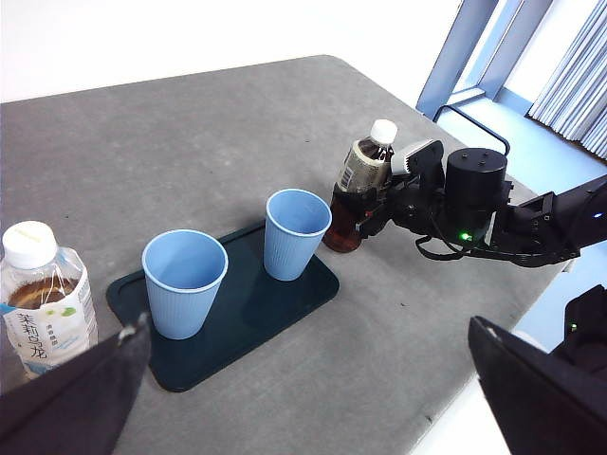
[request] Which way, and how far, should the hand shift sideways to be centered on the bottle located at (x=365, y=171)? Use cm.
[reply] 6.7 centimeters right.
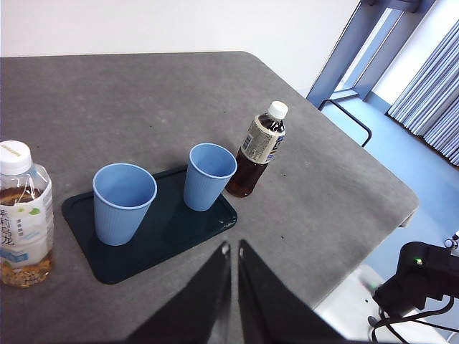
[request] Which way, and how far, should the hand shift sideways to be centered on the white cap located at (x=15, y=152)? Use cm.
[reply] 20.4 centimeters left.
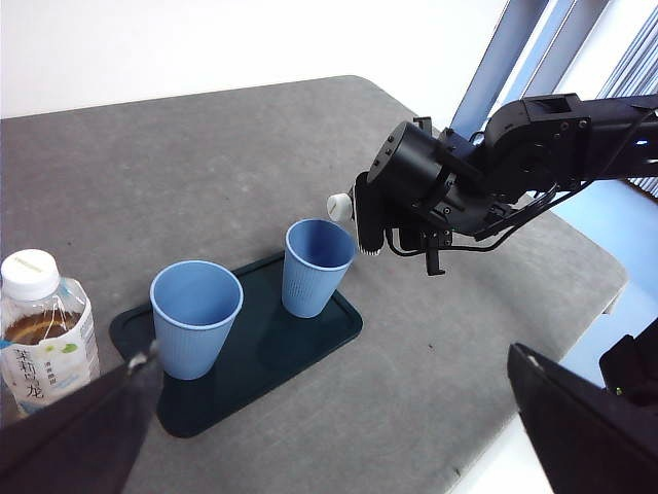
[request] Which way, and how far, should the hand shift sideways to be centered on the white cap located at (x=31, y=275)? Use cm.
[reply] 19.1 centimeters left.
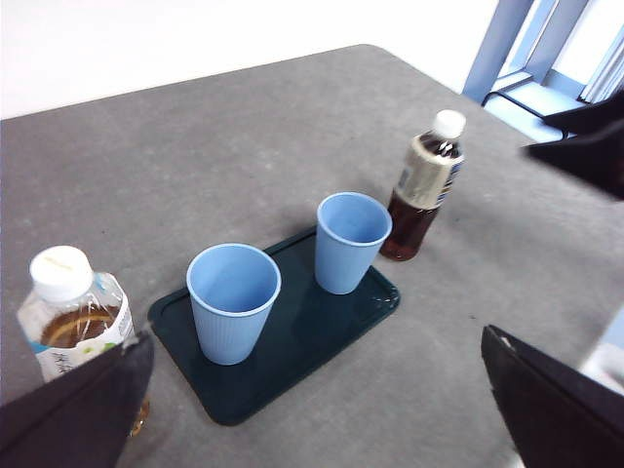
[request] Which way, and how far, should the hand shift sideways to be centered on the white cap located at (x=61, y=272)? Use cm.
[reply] 15.0 centimeters left.
